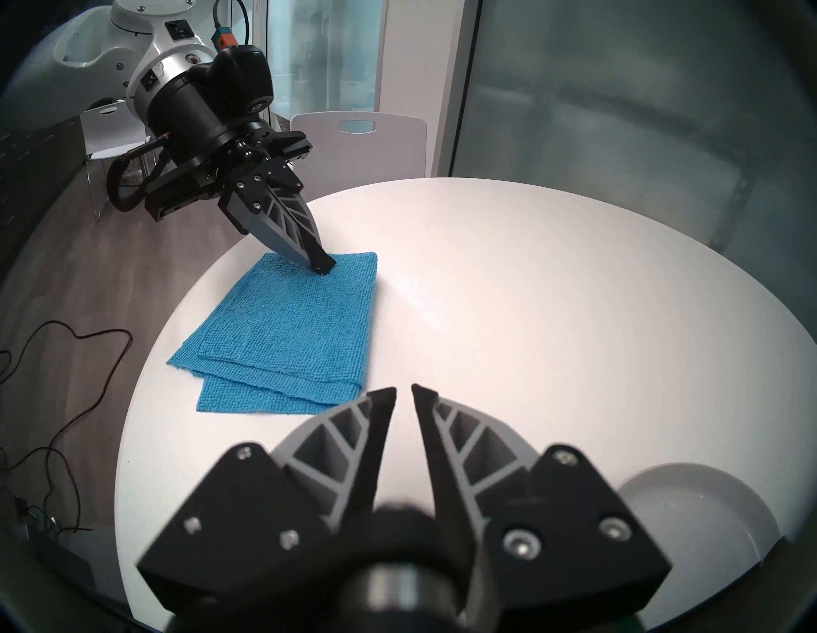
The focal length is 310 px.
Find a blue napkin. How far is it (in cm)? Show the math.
Pixel: (282, 346)
Opposite edges: (196, 330), (368, 333)
Apparent size = √((368 - 196)² + (333 - 330)²) = 172 px
True size ≈ 12.6 cm
Distance = focal length · true size / apparent size = 310 · 12.6 / 172 = 22.7 cm
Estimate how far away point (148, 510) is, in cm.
12.1
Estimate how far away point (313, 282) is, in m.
0.26
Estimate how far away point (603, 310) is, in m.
0.30
